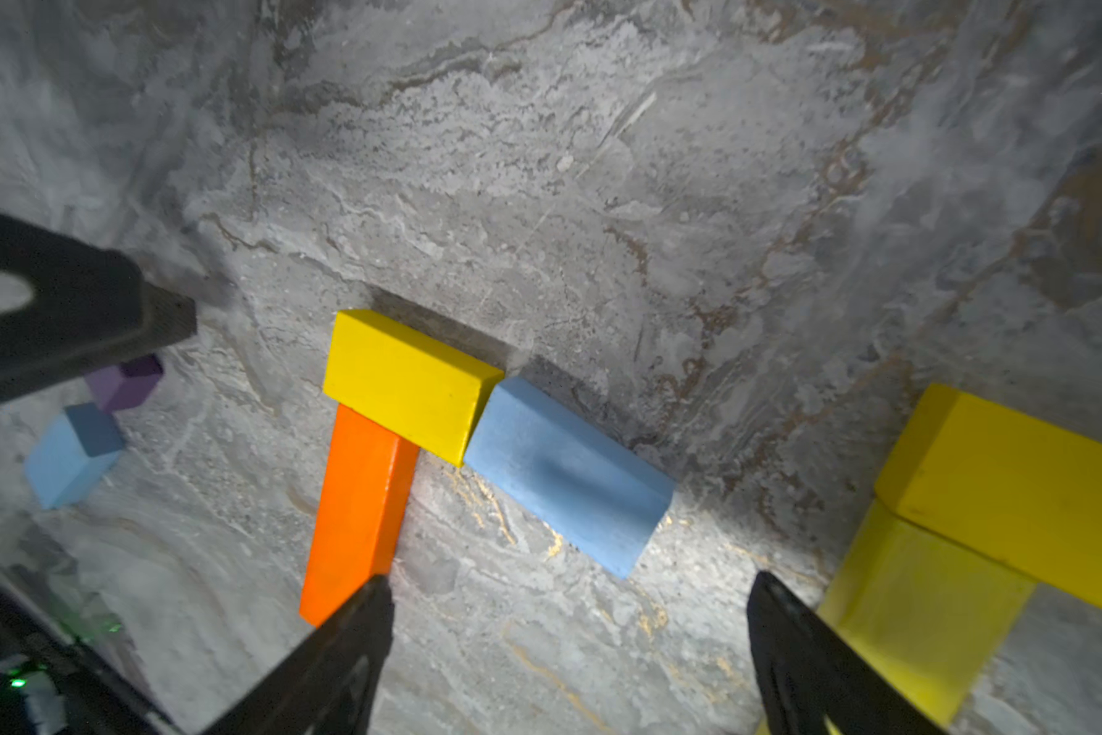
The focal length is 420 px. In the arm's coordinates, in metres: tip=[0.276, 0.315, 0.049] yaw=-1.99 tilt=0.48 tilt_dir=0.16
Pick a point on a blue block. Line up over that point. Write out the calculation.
Blue block: pixel (570, 474)
Going straight down, the gripper lands at: (601, 544)
Error right in the picture: about -0.009 m
Error up in the picture: about 0.018 m
Picture right, in the arm's axes = (cos(yaw), sin(yaw)) = (cos(-1.99), sin(-1.99)) = (-0.407, -0.913)
Picture up, in the arm's axes = (-sin(yaw), cos(yaw)) = (0.913, -0.407)
Move = error right * picture right + error up * picture up = -0.009 * (-0.407, -0.913) + 0.018 * (0.913, -0.407) = (0.020, 0.001) m
Goal = tip + move = (0.276, 0.315) + (0.020, 0.001) = (0.296, 0.316) m
Length of the move = sqrt(0.020^2 + 0.001^2) = 0.02002 m
Lined up before the move (within 0.02 m)? 0.02002 >= 0.02, so no
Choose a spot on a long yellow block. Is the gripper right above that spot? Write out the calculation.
Long yellow block: pixel (1047, 500)
Going straight down, the gripper lands at: (601, 544)
Error right in the picture: about 0.096 m
Error up in the picture: about 0.024 m
Picture right, in the arm's axes = (cos(yaw), sin(yaw)) = (cos(-1.99), sin(-1.99)) = (-0.407, -0.913)
Picture up, in the arm's axes = (-sin(yaw), cos(yaw)) = (0.913, -0.407)
Move = error right * picture right + error up * picture up = 0.096 * (-0.407, -0.913) + 0.024 * (0.913, -0.407) = (-0.017, -0.097) m
Goal = tip + move = (0.276, 0.315) + (-0.017, -0.097) = (0.259, 0.218) m
Length of the move = sqrt((-0.017)^2 + (-0.097)^2) = 0.098 m
Lined up (within 0.02 m)? 0.098 >= 0.02, so no
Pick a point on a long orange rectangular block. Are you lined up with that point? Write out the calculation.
Long orange rectangular block: pixel (372, 456)
Going straight down, the gripper lands at: (601, 544)
Error right in the picture: about -0.083 m
Error up in the picture: about 0.016 m
Picture right, in the arm's axes = (cos(yaw), sin(yaw)) = (cos(-1.99), sin(-1.99)) = (-0.407, -0.913)
Picture up, in the arm's axes = (-sin(yaw), cos(yaw)) = (0.913, -0.407)
Move = error right * picture right + error up * picture up = -0.083 * (-0.407, -0.913) + 0.016 * (0.913, -0.407) = (0.048, 0.069) m
Goal = tip + move = (0.276, 0.315) + (0.048, 0.069) = (0.324, 0.384) m
Length of the move = sqrt(0.048^2 + 0.069^2) = 0.084 m
Lined up (within 0.02 m)? 0.084 >= 0.02, so no
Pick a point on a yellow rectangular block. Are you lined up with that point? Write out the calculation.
Yellow rectangular block: pixel (413, 384)
Going straight down, the gripper lands at: (601, 544)
Error right in the picture: about -0.063 m
Error up in the picture: about 0.041 m
Picture right, in the arm's axes = (cos(yaw), sin(yaw)) = (cos(-1.99), sin(-1.99)) = (-0.407, -0.913)
Picture up, in the arm's axes = (-sin(yaw), cos(yaw)) = (0.913, -0.407)
Move = error right * picture right + error up * picture up = -0.063 * (-0.407, -0.913) + 0.041 * (0.913, -0.407) = (0.063, 0.041) m
Goal = tip + move = (0.276, 0.315) + (0.063, 0.041) = (0.339, 0.356) m
Length of the move = sqrt(0.063^2 + 0.041^2) = 0.075 m
Lined up (within 0.02 m)? 0.075 >= 0.02, so no
